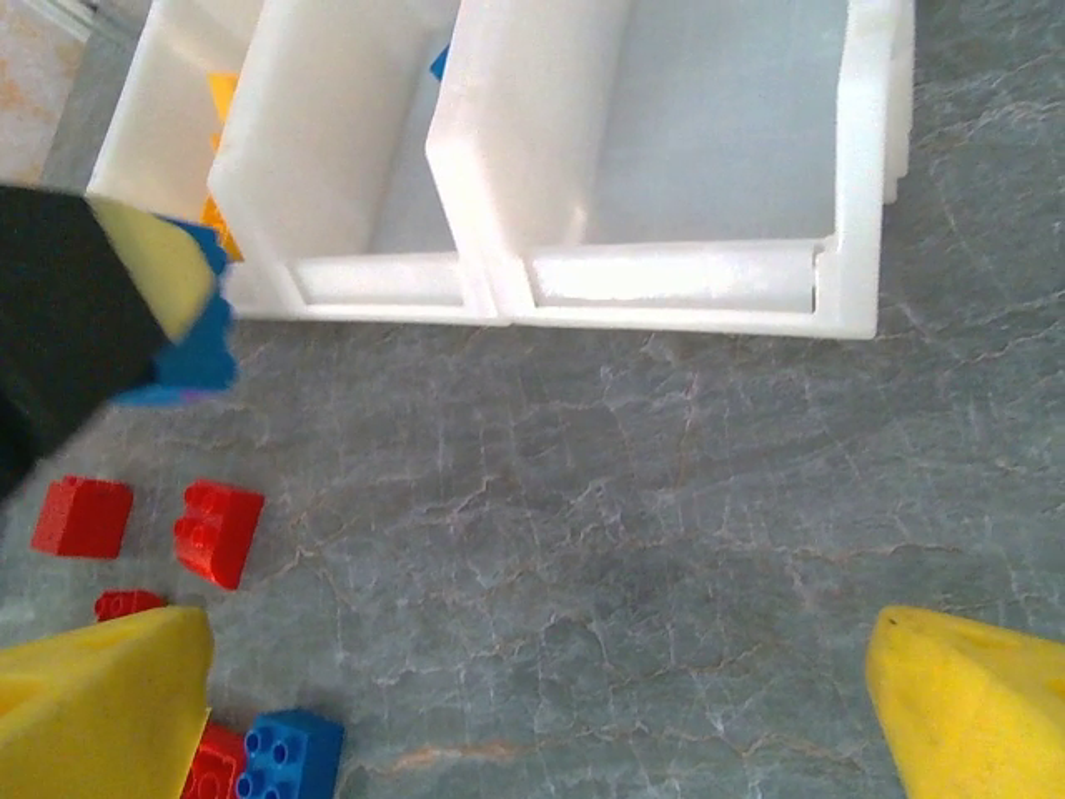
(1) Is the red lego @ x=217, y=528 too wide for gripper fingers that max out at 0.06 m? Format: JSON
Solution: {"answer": false}
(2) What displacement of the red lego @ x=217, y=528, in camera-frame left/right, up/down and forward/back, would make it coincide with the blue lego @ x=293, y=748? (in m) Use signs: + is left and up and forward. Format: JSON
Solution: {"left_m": -0.058, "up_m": -0.072, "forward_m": -0.057}
